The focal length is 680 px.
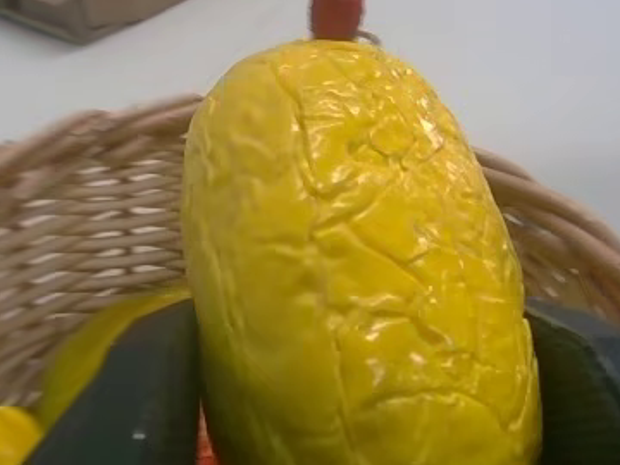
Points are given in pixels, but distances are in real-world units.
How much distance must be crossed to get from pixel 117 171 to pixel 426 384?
158 millimetres

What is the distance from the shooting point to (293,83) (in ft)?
0.302

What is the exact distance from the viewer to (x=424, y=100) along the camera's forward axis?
10.1 cm

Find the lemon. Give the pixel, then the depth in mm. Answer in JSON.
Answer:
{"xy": [362, 322], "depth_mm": 73}

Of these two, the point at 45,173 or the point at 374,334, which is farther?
the point at 45,173

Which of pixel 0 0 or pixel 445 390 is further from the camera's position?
pixel 0 0

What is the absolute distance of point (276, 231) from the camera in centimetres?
8.1

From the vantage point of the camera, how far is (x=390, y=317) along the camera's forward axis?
0.244 ft

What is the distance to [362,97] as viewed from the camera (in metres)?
0.094

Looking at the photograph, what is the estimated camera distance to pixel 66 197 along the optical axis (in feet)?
0.665

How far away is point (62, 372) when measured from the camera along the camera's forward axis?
0.658 feet

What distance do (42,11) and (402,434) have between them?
0.516 metres

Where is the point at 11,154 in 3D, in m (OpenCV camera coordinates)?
(-0.082, -0.022, 0.185)

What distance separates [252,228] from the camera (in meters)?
0.083

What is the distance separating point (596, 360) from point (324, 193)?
3.6cm

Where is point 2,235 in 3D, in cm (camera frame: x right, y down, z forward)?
(-8.8, 0.1, 19.1)

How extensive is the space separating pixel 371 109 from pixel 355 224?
0.81 inches

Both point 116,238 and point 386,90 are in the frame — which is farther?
point 116,238
